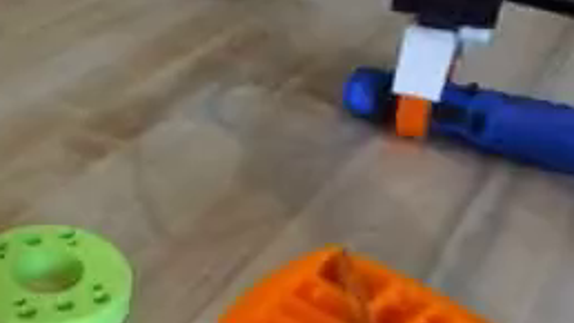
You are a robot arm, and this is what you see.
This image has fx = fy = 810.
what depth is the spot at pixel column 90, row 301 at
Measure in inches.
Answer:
15.4 in.
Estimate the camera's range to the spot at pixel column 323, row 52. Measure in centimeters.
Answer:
77.0 cm.
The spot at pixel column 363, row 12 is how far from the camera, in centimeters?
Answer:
88.2 cm.
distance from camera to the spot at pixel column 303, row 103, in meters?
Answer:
0.671 m.
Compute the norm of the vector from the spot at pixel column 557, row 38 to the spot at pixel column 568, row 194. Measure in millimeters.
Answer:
326 mm.
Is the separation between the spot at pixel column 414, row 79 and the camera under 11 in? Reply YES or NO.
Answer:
NO.
